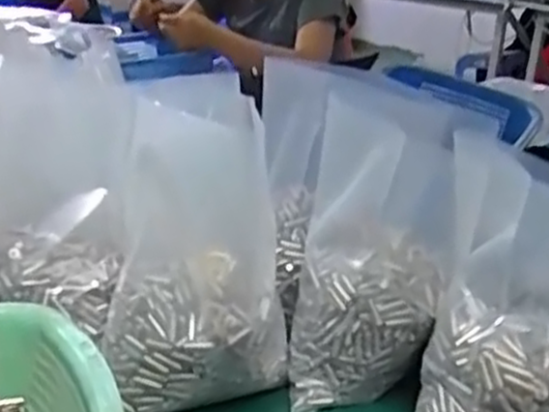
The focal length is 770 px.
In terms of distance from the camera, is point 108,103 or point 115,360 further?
point 108,103

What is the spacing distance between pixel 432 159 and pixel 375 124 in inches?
2.42

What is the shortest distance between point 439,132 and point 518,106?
15.17 inches

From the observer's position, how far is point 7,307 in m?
0.54

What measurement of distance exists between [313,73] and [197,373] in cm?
25.7

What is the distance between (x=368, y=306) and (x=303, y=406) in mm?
90

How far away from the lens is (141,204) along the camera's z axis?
0.61 metres

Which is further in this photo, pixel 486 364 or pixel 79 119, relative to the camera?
pixel 79 119

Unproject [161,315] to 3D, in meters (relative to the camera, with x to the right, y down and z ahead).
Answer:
(-0.077, 0.075, 0.530)

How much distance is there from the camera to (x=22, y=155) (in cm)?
63.2

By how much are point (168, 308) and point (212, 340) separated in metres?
0.04

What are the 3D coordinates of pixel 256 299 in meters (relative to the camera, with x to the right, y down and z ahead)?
(-0.013, 0.066, 0.549)

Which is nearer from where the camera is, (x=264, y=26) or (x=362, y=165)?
(x=362, y=165)

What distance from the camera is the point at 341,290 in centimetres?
56.7

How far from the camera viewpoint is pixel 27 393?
1.735ft

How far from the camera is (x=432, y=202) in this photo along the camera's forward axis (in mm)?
590

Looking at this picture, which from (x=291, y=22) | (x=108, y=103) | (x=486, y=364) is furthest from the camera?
(x=291, y=22)

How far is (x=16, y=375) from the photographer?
0.53m

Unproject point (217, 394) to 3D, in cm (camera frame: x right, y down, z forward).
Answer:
(-4.0, 13.4, 55.1)

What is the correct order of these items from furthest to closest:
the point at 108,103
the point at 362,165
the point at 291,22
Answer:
the point at 291,22 > the point at 108,103 > the point at 362,165

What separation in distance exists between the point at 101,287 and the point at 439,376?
0.26 meters

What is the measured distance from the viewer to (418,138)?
0.56m

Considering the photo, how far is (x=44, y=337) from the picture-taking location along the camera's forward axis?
0.51 metres
